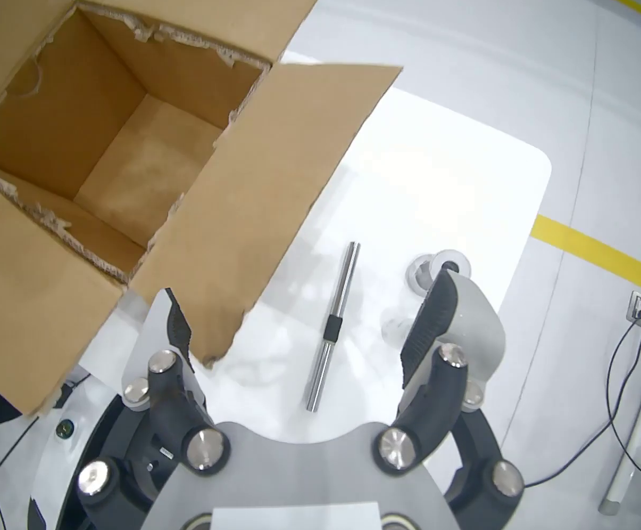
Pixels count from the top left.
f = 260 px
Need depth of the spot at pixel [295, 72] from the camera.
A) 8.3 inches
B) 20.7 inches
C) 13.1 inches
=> A)
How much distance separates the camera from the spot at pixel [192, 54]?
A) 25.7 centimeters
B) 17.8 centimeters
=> A)
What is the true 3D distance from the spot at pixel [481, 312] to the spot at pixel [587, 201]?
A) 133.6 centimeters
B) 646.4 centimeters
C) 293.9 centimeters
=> A)
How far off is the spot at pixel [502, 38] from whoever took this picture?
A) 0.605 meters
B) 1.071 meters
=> B)
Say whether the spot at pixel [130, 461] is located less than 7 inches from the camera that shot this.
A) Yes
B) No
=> A)
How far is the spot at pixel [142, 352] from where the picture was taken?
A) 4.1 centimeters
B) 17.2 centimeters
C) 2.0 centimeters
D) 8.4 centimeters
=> D)
